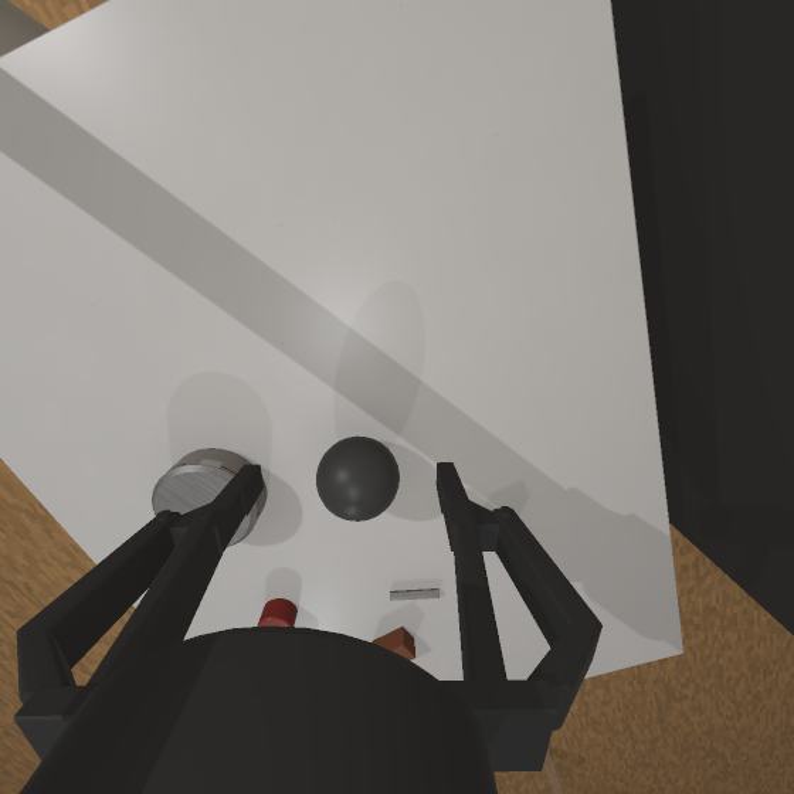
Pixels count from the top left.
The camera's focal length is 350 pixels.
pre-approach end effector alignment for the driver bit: right 0.042 m and down 0.230 m
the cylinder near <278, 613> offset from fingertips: left 0.097 m, down 0.238 m and forward 0.111 m
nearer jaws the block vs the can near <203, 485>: the can
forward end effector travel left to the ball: 0.070 m
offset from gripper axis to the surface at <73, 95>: left 0.178 m and up 0.191 m
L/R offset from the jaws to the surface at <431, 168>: right 0.047 m
